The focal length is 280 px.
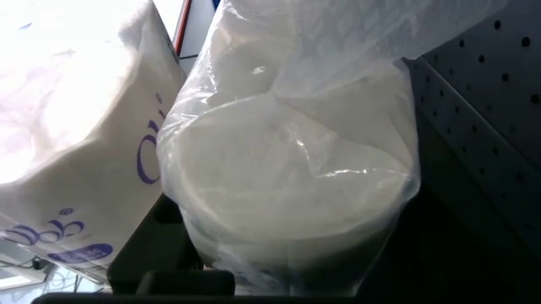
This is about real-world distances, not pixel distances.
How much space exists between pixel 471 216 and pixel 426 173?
47mm

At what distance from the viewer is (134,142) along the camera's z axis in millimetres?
106

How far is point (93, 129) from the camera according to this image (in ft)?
0.295

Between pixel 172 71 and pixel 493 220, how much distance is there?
9.82 inches

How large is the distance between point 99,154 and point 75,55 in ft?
0.205

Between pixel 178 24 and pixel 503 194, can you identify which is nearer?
pixel 503 194

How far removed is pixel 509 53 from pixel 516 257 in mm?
139

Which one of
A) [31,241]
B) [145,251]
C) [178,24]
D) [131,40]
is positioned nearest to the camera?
[145,251]

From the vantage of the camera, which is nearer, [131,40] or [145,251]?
[145,251]

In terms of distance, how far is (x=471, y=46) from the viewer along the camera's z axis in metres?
0.209

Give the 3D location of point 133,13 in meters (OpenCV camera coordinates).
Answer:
(-0.072, -0.073, 0.143)

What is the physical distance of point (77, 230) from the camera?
101 millimetres

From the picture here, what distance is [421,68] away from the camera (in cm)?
27.7

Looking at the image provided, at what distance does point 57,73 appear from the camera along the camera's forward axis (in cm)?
11.5

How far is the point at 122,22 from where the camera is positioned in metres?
0.138

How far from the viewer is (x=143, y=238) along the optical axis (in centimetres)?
7.8

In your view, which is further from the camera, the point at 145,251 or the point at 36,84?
the point at 36,84

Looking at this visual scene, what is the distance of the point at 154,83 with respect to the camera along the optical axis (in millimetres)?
129

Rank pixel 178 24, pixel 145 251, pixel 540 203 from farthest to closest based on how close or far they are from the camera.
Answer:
pixel 178 24, pixel 540 203, pixel 145 251

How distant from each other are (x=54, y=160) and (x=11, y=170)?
1.3 cm

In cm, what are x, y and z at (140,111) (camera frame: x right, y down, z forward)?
(-5.3, -1.6, 11.2)

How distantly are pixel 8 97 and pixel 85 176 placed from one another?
0.176 ft

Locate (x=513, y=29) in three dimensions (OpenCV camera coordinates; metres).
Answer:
(0.155, -0.078, 0.175)
